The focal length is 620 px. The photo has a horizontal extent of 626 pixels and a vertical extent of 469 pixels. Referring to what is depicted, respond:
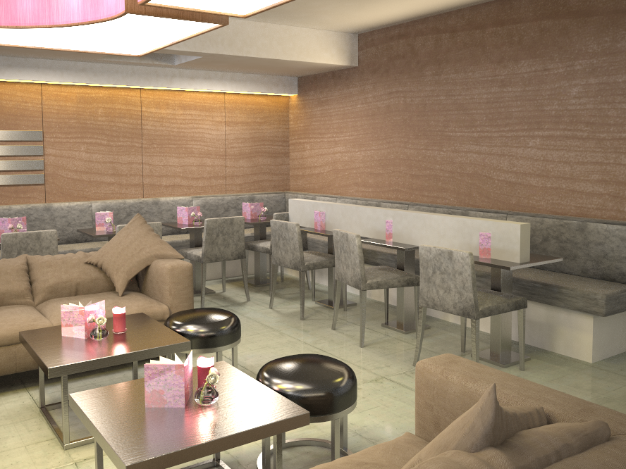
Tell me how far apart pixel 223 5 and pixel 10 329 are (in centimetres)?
213

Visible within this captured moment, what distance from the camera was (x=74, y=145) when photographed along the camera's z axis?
596 centimetres

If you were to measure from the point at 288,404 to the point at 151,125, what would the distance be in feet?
15.5

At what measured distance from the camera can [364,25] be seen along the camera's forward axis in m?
5.78

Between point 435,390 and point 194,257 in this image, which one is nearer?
point 435,390

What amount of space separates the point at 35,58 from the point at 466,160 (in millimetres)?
3930

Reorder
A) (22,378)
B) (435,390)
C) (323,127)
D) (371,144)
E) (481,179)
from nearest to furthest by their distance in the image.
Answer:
(435,390) → (22,378) → (481,179) → (371,144) → (323,127)

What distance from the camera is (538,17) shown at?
4.56m

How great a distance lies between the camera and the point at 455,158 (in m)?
5.33

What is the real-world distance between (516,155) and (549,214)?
1.87ft

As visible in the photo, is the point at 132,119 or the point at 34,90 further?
the point at 132,119

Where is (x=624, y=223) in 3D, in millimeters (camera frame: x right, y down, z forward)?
(1992, -73, 4039)

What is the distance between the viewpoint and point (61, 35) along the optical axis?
300 centimetres

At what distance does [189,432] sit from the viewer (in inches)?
81.3

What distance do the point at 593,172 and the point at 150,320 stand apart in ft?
10.2

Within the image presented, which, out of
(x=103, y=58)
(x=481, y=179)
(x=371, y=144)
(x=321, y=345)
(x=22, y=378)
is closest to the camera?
(x=22, y=378)

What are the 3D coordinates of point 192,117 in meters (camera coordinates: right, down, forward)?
(-1.31, -1.26, 6.64)

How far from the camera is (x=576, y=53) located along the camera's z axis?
435cm

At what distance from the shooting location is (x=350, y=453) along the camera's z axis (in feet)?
9.03

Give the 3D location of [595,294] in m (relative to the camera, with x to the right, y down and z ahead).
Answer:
(1.69, 0.36, 3.81)

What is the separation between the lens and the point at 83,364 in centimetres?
275

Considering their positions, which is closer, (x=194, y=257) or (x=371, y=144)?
(x=194, y=257)

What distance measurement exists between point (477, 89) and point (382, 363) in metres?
2.45
